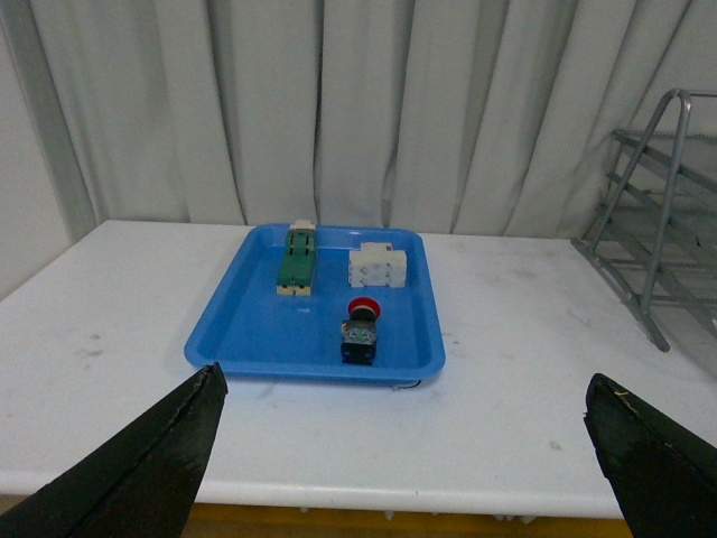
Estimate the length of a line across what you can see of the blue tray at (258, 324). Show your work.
Real size: about 25.9 cm
Opposite edges: (213, 295), (436, 311)
Apparent size = sqrt((436 - 213)^2 + (311 - 295)^2) = 224 px
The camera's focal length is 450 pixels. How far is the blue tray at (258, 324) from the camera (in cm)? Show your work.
Distance = focal length * real size / apparent size = 450 * 25.9 / 224 = 52.0 cm
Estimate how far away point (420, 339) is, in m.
0.497
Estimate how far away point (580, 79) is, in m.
0.599
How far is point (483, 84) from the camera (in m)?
0.614
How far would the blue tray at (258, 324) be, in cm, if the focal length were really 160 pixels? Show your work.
Distance = focal length * real size / apparent size = 160 * 25.9 / 224 = 18.5 cm
